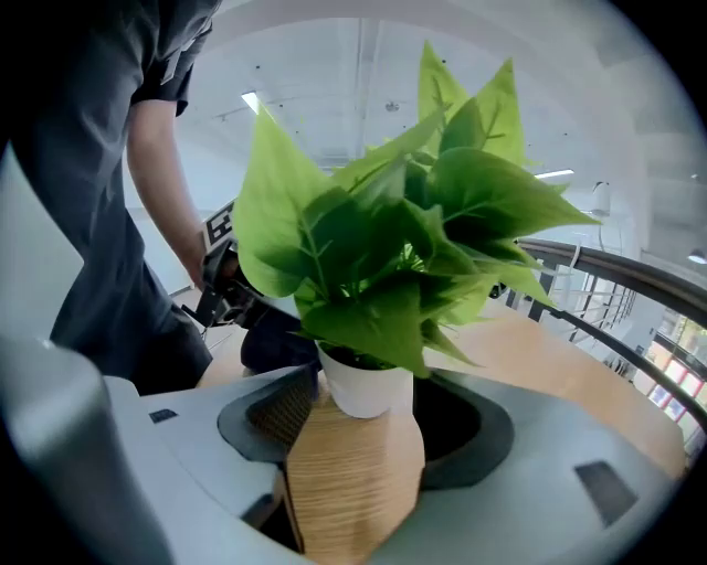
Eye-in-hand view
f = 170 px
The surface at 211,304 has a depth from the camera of 16.5cm.
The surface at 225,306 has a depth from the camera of 16.9cm.
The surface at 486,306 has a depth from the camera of 48.3cm.
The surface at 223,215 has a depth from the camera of 17.1cm.
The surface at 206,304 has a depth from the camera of 16.6cm.
